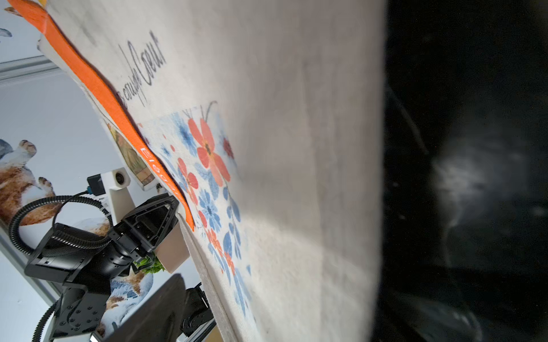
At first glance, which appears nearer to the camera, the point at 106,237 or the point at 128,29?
the point at 128,29

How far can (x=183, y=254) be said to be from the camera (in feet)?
1.968

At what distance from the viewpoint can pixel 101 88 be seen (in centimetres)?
18.8

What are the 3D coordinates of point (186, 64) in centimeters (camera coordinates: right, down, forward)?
(-3.2, -4.1, 7.6)

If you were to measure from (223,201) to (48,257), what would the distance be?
1.087 ft

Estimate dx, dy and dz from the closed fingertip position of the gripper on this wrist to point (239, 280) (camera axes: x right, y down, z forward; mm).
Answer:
(-24, 37, 74)

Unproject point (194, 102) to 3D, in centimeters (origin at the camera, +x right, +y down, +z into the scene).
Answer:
(-3.3, -3.0, 8.8)

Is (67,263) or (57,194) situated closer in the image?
(67,263)

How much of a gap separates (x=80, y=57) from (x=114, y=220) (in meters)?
0.218

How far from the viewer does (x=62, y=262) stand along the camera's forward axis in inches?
10.98

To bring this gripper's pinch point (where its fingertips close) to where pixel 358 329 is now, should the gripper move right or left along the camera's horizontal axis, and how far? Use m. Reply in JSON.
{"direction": "right", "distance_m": 0.037}

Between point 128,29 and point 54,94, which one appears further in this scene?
point 54,94

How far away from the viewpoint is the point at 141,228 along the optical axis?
0.298 meters

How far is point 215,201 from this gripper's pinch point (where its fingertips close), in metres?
0.063

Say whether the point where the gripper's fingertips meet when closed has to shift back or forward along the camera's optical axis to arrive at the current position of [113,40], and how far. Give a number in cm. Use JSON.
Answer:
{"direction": "forward", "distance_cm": 2.1}

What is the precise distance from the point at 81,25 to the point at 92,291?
34.2 cm

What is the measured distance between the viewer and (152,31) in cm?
8.1

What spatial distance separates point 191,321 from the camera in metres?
0.458

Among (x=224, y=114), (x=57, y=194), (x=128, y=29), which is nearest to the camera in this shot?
(x=224, y=114)

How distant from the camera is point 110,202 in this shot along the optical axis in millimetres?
303

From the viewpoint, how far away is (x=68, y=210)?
0.613 meters

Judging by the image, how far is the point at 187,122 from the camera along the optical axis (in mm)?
104

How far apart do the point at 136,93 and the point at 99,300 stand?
1.119ft

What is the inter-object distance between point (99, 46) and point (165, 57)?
0.107m

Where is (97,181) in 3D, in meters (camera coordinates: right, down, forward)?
(-0.262, 0.011, 0.297)

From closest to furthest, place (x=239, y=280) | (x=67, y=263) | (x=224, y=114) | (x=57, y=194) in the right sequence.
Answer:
(x=224, y=114) → (x=239, y=280) → (x=67, y=263) → (x=57, y=194)

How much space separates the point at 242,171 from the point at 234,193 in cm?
2.1
